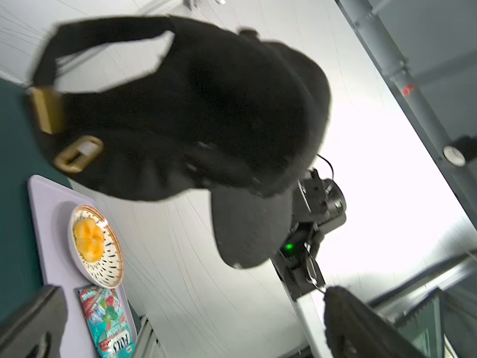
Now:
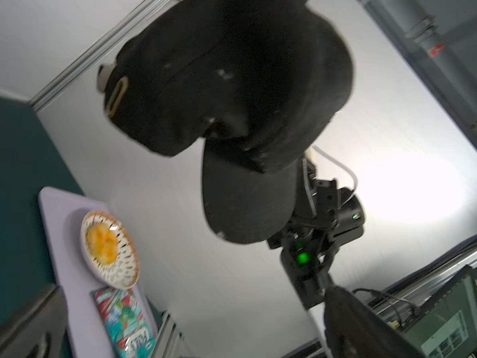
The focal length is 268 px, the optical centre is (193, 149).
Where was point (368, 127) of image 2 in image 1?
[355, 151]
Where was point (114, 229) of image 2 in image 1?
[101, 226]
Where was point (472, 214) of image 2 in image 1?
[439, 241]
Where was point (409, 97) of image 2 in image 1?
[393, 127]
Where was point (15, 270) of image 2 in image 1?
[1, 258]
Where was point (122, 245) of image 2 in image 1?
[107, 243]
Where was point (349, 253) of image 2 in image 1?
[329, 269]
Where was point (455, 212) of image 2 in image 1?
[426, 237]
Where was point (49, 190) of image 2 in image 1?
[38, 179]
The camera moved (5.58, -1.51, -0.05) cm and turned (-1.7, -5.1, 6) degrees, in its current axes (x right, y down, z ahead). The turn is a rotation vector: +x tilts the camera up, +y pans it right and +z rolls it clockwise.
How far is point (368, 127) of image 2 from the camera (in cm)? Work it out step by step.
Match in image 1: (355, 151)
Lens distortion: small
Corrected for the turn = (355, 151) rotated by (1.7, 5.1, -6) degrees = (389, 124)
Disparity in x = 389 − 368 = 21 px
Pixels from centre = 389 − 193 = 196 px
Depth = (focal length × move right − pixels from centre × move ahead) / disparity = (268 × 5.58 − 196 × (-0.05)) / 21 = (1495.44 − (-9.8)) / 21 = 1505.24 / 21 = 71.7 cm
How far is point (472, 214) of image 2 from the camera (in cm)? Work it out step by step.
Match in image 1: (439, 241)
Lens distortion: small, but non-square pixels can throw off triangulation
Depth by eye ≈ 68.2 cm
